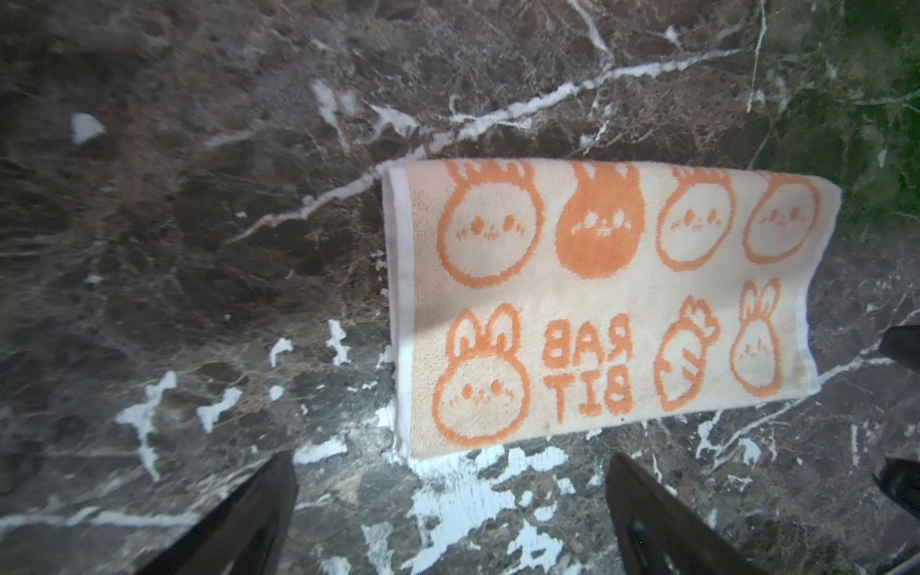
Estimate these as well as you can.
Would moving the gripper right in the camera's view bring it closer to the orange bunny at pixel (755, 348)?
Yes

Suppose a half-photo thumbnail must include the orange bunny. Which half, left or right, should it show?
Right

